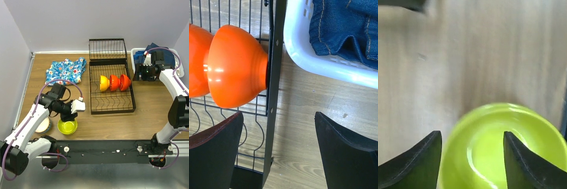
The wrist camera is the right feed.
Input: is the surface at x=460, y=86 closer than 50 centimeters to the camera
True or false?
Output: True.
Input: is the surface at x=457, y=186 closer than 46 centimeters to the camera
True or false?
Output: True.
Input: is the half-hidden lime-green bowl at x=537, y=146 closer than 40 centimeters to the camera
True or false?
Output: True.
Input: is the surface at x=523, y=118 closer than 41 centimeters to the camera
True or false?
Output: True.
Input: is the surface at x=510, y=160 closer than 6.4 centimeters to the camera
True or false?
Output: False.
Input: is the surface at x=445, y=73 closer than 60 centimeters to the camera
True or false?
Output: True.
